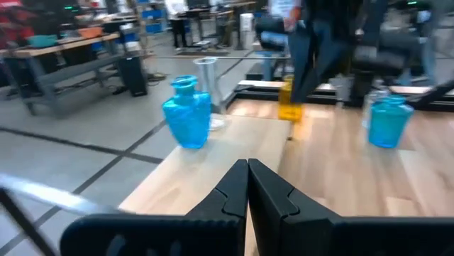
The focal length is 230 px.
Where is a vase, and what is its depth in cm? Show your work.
Position in the image: (186, 109)
Opposite edges: (184, 147), (188, 75)
Size in pixels = √((188 - 184)² + (147 - 75)²) = 72 px
True size ≈ 13.1 cm
Distance = focal length × true size / size in pixels = 230 × 13.1 / 72 = 41.8 cm
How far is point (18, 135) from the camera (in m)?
2.576
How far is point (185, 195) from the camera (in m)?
0.330
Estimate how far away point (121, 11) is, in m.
4.284
